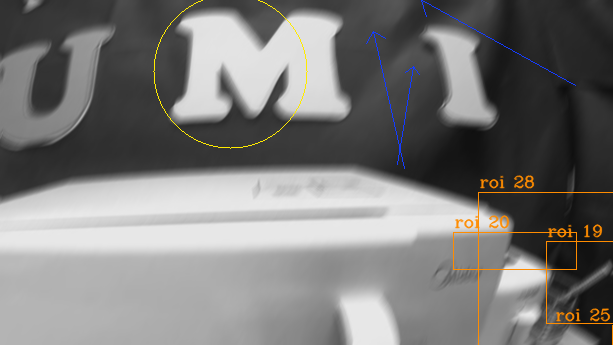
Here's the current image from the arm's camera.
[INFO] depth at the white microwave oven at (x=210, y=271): 11 cm
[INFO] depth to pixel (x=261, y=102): 61 cm
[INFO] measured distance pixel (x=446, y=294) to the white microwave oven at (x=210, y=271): 11 cm
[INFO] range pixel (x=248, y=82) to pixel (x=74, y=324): 58 cm
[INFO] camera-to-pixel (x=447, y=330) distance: 14 cm
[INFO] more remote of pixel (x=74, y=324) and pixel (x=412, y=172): pixel (x=412, y=172)
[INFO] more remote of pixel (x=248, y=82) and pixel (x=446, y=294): pixel (x=248, y=82)
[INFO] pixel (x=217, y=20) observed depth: 58 cm
